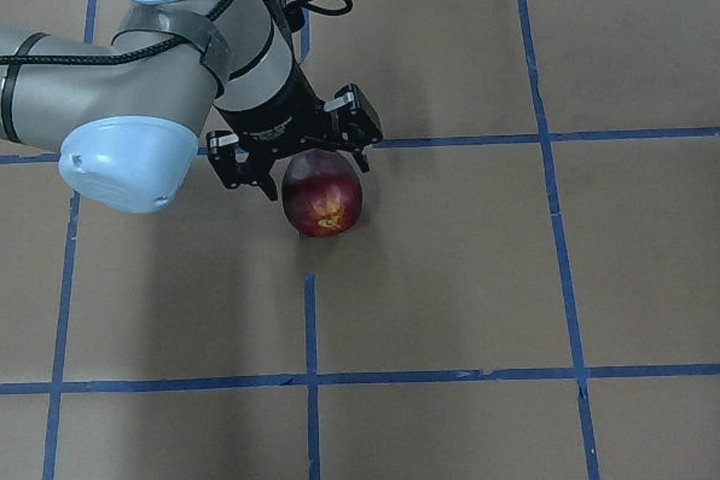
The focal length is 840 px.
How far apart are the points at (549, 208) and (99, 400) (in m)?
0.473
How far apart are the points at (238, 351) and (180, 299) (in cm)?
7.8
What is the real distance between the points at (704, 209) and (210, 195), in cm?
49.2
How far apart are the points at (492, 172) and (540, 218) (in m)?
0.067
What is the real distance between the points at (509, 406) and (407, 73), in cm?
35.7
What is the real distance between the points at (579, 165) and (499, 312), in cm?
17.9
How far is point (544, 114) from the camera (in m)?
0.885
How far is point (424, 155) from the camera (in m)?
0.870
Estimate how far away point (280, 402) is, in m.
0.776
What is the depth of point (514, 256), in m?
0.827
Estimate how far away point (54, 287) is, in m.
0.834
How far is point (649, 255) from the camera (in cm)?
81.5
